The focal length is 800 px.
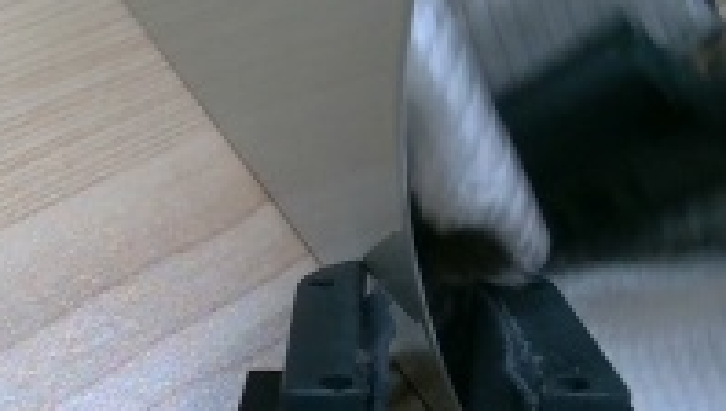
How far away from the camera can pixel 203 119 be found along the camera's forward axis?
5.53 inches

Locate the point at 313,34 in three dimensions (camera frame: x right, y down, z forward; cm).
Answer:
(-0.5, -1.7, 8.4)

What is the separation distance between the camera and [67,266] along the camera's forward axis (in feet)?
0.39

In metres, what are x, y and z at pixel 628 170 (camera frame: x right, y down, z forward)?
(0.026, -0.003, 0.078)

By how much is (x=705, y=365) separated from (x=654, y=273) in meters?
0.02

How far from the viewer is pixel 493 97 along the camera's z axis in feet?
0.26

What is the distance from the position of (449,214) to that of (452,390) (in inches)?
0.89

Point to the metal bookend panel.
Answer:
(269, 20)

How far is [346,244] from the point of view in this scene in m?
0.10

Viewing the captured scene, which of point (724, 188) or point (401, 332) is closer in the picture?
point (724, 188)

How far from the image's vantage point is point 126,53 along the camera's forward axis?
0.485ft

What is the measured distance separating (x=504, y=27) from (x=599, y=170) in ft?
0.06

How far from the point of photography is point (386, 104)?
7.7cm

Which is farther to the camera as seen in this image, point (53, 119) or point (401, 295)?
point (53, 119)

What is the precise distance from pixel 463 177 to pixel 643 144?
0.055ft

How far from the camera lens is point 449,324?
9.1 cm

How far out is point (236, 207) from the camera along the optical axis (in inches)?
5.09

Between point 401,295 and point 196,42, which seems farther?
point 196,42
